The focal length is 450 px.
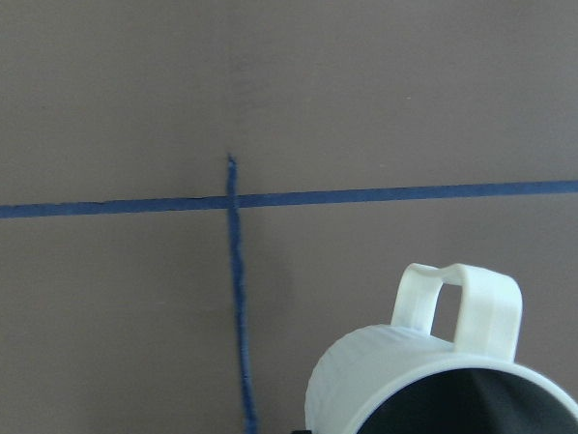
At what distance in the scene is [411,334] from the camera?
198 mm

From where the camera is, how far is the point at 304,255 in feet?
1.134

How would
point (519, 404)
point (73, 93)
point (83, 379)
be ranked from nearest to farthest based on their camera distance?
point (519, 404) < point (83, 379) < point (73, 93)

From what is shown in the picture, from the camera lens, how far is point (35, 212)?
341 mm

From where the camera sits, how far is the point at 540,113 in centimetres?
37.1

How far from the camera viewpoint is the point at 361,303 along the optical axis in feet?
1.123

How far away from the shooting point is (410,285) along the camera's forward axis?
233 millimetres

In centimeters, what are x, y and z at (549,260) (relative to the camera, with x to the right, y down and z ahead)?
(20.5, 3.4, 35.4)

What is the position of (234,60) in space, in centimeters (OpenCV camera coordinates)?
(-4.4, -12.7, 36.5)

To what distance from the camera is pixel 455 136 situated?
0.365 metres

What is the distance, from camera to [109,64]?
0.360m

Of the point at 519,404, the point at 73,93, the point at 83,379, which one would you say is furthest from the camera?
the point at 73,93

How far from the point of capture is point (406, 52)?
1.225ft

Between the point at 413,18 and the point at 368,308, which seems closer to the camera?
the point at 368,308

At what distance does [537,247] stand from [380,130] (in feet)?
0.508

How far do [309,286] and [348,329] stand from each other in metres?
0.043

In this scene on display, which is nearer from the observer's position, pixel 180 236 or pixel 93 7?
pixel 180 236

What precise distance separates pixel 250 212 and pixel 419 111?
0.160 meters

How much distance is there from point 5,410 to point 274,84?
1.037 ft

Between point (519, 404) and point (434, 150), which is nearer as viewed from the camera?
point (519, 404)

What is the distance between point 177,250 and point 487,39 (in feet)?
1.013

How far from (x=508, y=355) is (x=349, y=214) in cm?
19.6

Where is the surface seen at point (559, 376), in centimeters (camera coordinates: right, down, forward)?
(20.6, 12.2, 34.1)
